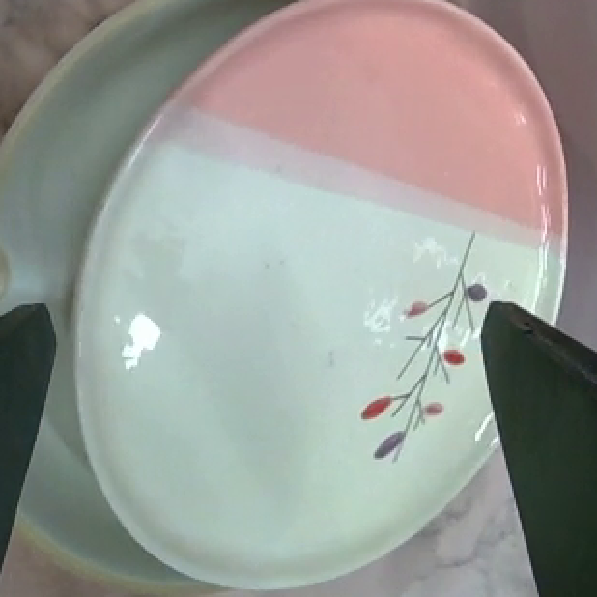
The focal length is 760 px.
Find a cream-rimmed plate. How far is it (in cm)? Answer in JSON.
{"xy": [313, 227], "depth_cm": 24.5}
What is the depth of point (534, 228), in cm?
30.8
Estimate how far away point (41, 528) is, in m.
0.220
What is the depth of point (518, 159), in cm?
29.3
